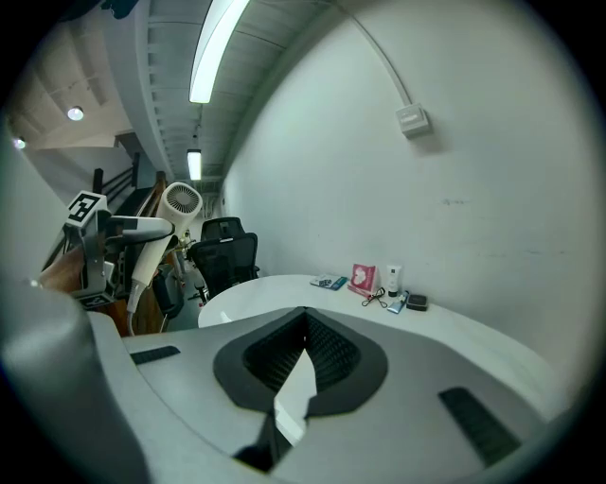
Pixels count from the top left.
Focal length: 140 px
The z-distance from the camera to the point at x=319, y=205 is 0.710 metres.
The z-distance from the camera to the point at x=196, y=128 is 1.387 metres.
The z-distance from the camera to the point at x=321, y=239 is 0.738 metres.
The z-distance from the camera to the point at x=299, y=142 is 0.736 metres.
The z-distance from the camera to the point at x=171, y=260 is 2.110 metres.
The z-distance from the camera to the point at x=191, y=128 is 1.352 metres.
